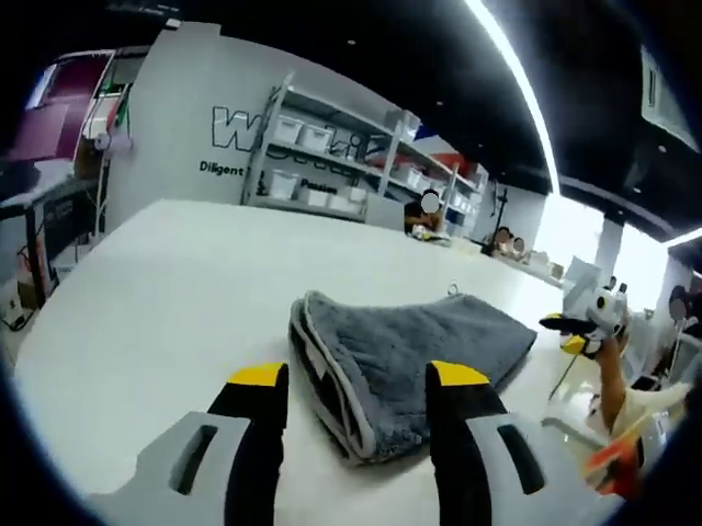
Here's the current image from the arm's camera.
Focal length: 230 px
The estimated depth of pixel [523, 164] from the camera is three hundred eighty-five centimetres.
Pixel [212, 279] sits twenty-eight centimetres from the camera.
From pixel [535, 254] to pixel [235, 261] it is three hundred eighty-eight centimetres.
